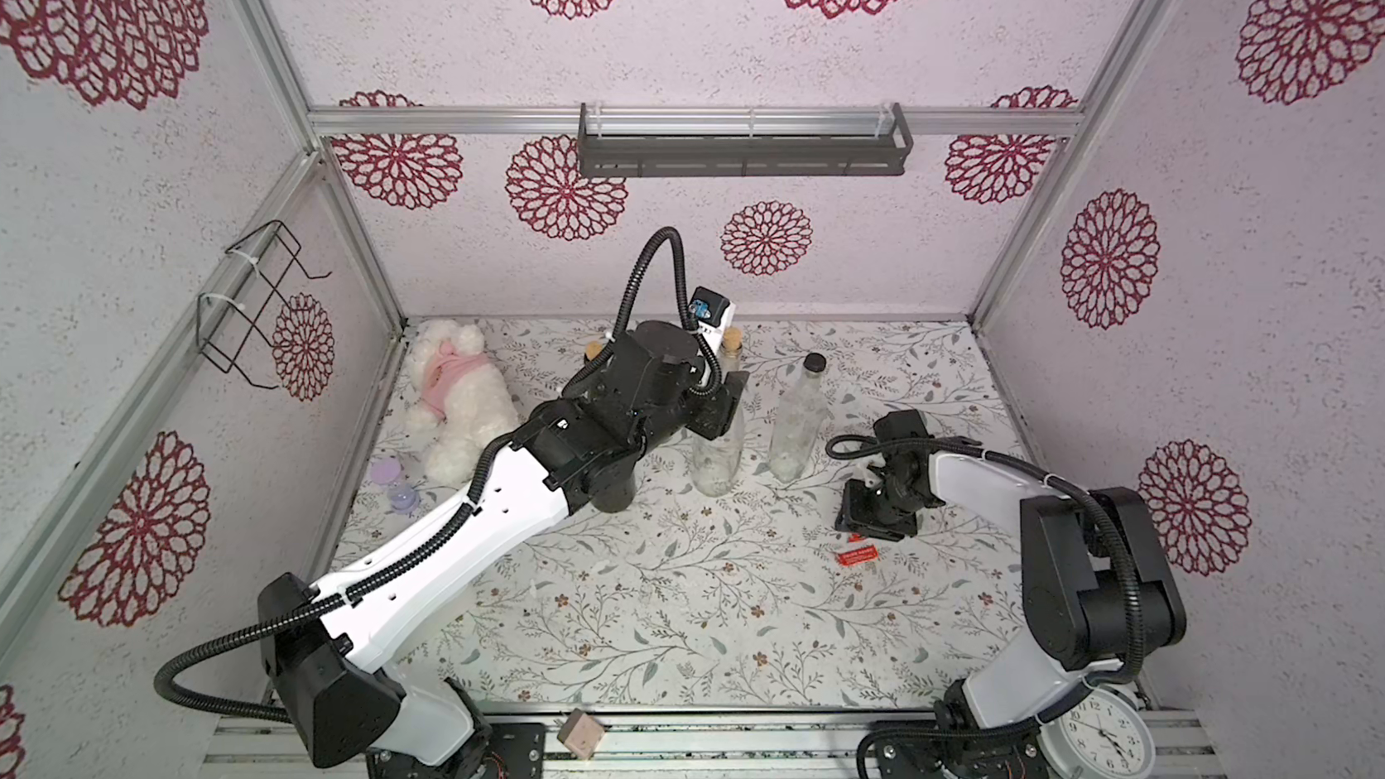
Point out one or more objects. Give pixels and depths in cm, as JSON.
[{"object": "small wooden block", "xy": [582, 733], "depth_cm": 75.4}]
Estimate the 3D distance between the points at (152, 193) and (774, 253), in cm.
92.4
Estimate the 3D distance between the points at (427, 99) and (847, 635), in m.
0.991
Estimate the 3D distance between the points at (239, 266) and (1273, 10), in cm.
124.6
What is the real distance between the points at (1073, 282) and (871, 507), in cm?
54.2
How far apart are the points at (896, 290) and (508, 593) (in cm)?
92.2
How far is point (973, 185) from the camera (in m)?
1.062
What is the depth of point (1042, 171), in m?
1.033
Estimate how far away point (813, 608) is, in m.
0.876
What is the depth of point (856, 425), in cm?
108.0
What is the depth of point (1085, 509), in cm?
52.3
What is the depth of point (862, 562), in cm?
91.8
